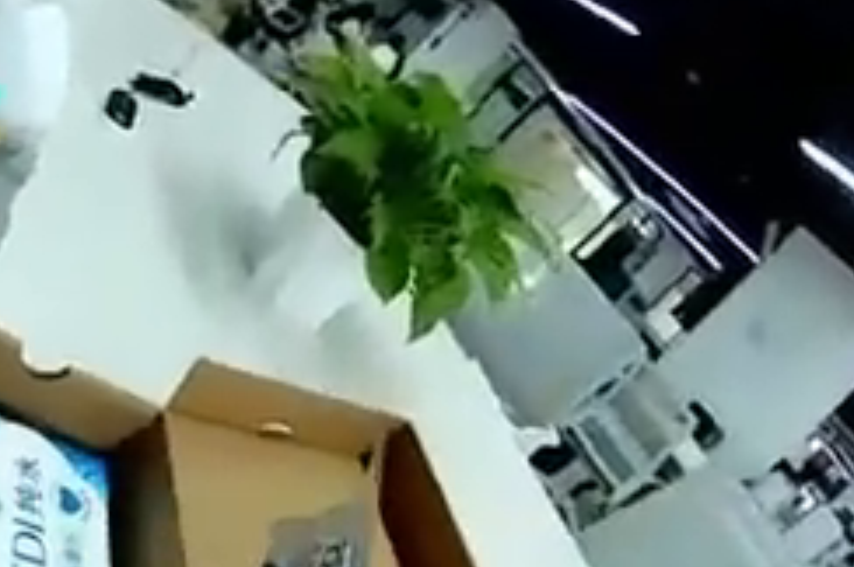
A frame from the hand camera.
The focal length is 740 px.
Hey, can you tell me if the potted plant is wider than 42 centimetres? Yes or no?
Answer:
No.
which way would the blue tissue pack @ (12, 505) have to go, left or right, to be in the middle of the frame horizontally?
Answer:
Right.
If the potted plant is your reference, is the blue tissue pack up or down in this image?
Answer:
Down.
